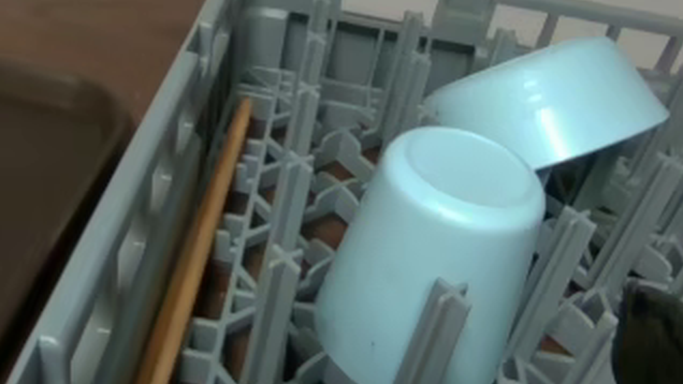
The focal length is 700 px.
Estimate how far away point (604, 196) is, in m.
0.375
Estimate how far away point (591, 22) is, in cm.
43.6
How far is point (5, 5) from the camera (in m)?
0.531
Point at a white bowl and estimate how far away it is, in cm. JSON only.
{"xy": [559, 104], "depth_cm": 29.9}
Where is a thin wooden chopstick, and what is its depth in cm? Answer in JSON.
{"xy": [168, 331], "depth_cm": 27.1}
